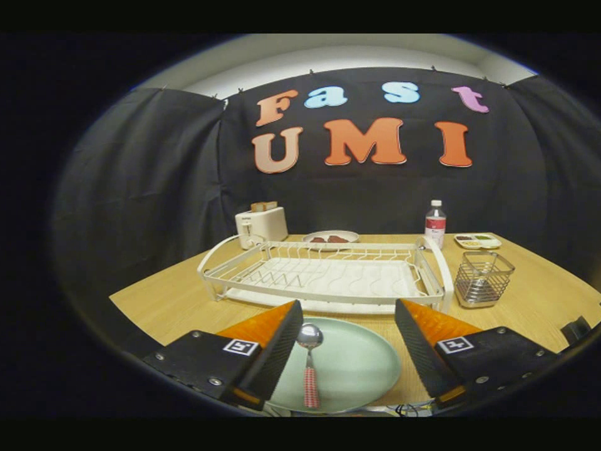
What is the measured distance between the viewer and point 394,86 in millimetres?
635

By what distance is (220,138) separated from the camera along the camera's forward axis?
1066mm

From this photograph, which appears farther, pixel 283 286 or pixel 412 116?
pixel 412 116

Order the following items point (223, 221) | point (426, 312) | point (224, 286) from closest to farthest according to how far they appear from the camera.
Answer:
point (426, 312)
point (224, 286)
point (223, 221)

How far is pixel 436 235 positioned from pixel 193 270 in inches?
29.72

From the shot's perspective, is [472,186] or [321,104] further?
[321,104]

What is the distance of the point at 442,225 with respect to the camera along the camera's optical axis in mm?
486

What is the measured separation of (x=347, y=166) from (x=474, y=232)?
65.4cm

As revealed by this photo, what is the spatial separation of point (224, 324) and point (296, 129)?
91.6 centimetres

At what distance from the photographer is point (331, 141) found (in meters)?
0.82

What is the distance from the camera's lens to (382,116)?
2.304ft

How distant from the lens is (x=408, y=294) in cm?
33.2

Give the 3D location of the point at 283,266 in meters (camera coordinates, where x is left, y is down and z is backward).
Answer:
(0.050, 0.128, -0.554)

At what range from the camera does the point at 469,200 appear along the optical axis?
63.1 cm

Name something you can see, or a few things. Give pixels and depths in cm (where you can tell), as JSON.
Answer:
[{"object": "plate", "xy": [362, 363], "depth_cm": 18.6}, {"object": "tabletop", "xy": [537, 294]}]

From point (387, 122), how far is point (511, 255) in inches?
29.48

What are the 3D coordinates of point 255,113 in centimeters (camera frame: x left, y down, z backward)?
(28.0, -68.9, -94.3)

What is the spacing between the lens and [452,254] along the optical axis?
0.48 m
